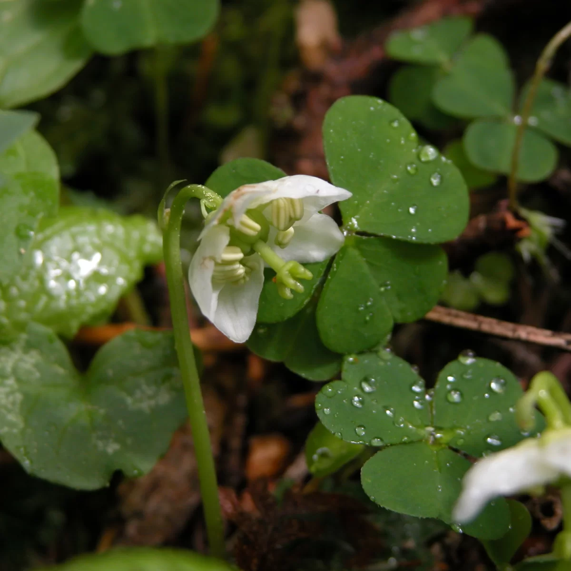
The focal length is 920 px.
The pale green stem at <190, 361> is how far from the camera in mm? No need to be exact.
around 89 millimetres
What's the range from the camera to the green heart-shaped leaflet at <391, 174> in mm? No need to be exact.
around 99 millimetres
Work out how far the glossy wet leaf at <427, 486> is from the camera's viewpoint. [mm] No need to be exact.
around 87 millimetres
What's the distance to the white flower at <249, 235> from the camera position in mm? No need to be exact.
around 84 millimetres
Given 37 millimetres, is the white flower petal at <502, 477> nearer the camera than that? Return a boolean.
false
